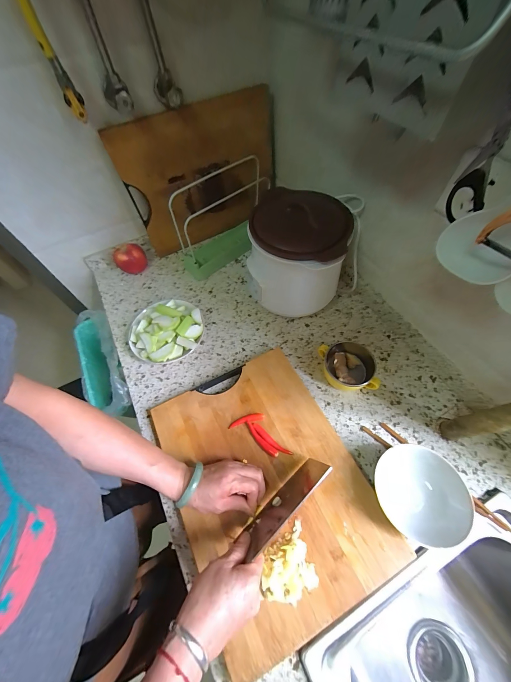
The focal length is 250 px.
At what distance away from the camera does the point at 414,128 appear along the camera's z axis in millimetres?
297

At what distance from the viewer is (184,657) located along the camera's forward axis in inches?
9.11

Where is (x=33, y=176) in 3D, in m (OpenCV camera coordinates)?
(-0.471, -0.348, 0.536)

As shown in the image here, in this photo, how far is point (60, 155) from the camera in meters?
0.527

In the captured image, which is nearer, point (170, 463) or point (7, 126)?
point (170, 463)

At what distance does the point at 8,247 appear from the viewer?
1.969 feet

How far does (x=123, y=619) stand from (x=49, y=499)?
24.2cm

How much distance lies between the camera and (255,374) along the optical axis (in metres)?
0.520

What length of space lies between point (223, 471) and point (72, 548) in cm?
19.7

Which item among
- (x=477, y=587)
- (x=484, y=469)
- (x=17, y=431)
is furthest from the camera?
(x=477, y=587)

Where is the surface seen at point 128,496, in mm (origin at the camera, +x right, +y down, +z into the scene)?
(-197, 241, 393)

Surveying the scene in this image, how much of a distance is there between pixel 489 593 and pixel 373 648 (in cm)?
27.0

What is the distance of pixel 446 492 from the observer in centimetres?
37.2

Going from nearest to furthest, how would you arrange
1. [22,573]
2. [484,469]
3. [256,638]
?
[22,573], [256,638], [484,469]

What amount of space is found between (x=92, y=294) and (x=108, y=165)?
1.234 feet

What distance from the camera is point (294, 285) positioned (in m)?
0.522

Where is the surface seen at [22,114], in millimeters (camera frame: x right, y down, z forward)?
(-420, -408, 457)

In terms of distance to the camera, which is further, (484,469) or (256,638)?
(484,469)

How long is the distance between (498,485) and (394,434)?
0.565 feet

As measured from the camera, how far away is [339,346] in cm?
54.5

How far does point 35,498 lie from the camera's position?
0.661 ft

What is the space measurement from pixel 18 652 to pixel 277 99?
1.004 meters
